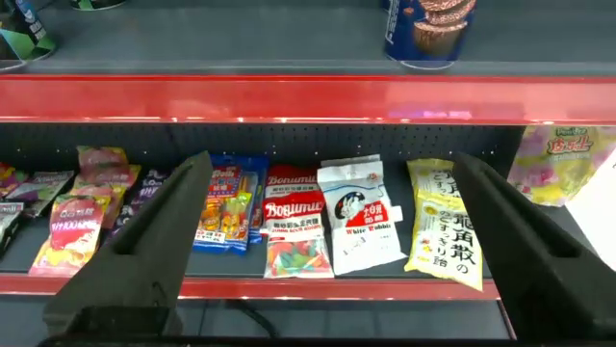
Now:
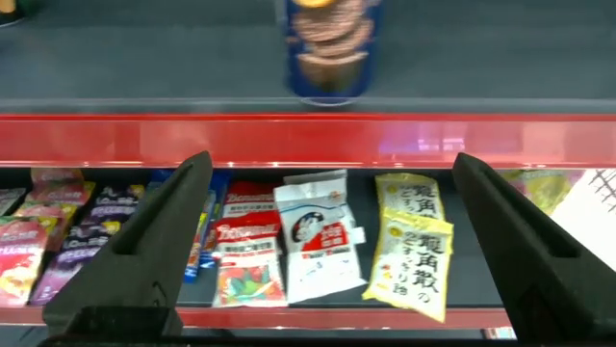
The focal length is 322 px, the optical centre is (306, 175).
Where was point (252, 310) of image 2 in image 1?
[302, 281]
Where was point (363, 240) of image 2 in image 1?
[401, 218]
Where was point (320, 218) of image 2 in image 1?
[361, 197]
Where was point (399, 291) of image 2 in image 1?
[439, 263]
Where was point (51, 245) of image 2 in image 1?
[105, 222]
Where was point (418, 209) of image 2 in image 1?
[450, 191]
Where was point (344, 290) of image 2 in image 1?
[386, 263]
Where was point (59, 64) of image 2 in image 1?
[173, 37]
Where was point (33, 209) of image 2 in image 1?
[85, 189]
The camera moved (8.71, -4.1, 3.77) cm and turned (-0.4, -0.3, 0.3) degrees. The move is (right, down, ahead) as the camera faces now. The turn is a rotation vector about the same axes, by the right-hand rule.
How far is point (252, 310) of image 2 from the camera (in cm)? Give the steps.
Match in image 1: (302, 281)
Lens distortion: small
Without the rotation = (302, 281) rotated by (0.4, 0.3, -0.3) degrees = (304, 279)
Parallax in x = 304 - 252 = 52 px
Pixels from centre = 304 - 306 = -2 px
Depth = (focal length × move right - pixels from centre × move ahead) / parallax = (322 × 8.71 - (-2) × 3.77) / 52 = (2804.62 - (-7.54)) / 52 = 2812.16 / 52 = 54.1 cm
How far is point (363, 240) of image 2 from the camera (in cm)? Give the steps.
Match in image 1: (401, 218)
Lens distortion: small
Without the rotation = (401, 218) rotated by (0.4, 0.3, -0.3) degrees = (403, 215)
Parallax in x = 403 - 363 = 40 px
Pixels from centre = 403 - 306 = 97 px
Depth = (focal length × move right - pixels from centre × move ahead) / parallax = (322 × 8.71 - 97 × 3.77) / 40 = (2804.62 - 365.69) / 40 = 2438.93 / 40 = 61.0 cm
